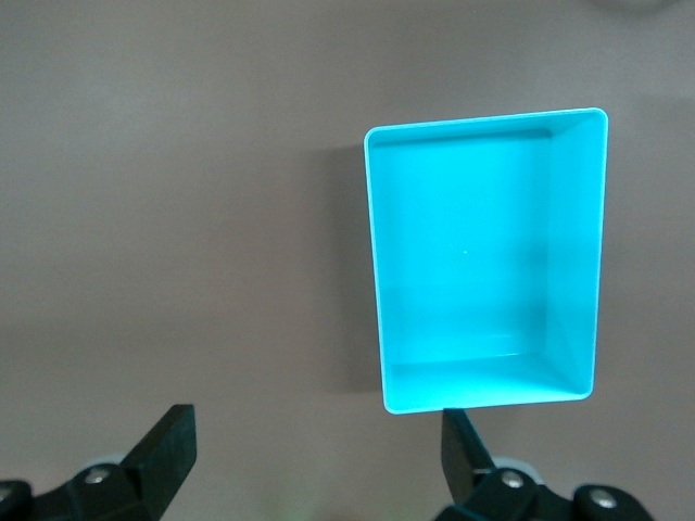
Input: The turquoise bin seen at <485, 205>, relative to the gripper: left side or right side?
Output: right
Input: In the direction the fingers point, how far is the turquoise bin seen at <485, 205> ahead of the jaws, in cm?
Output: 38.0 centimeters
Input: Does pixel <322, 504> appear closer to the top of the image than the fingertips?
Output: no
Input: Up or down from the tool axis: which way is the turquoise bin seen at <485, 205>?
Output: up
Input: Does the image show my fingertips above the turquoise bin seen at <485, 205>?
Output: no
